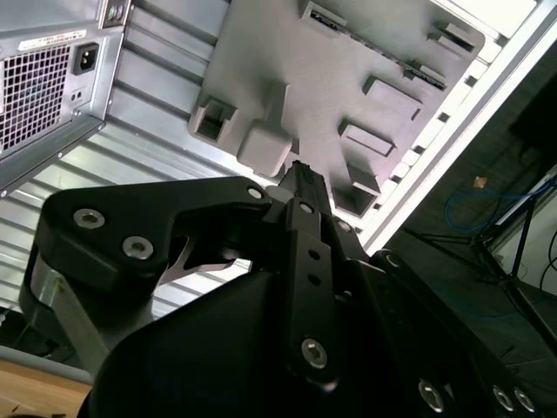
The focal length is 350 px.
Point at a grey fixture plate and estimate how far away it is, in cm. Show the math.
Location: (271, 48)
Edges: (221, 32), (426, 123)
Span in the image = sqrt((426 - 221)^2 + (123 - 32)^2) = 224 px
Physical span ≈ 21.6 cm
Depth = focal length * physical span / span in the image = 350 * 21.6 / 224 = 33.8 cm
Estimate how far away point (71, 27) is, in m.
0.228
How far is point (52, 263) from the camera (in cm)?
7.3
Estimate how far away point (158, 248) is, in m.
0.077
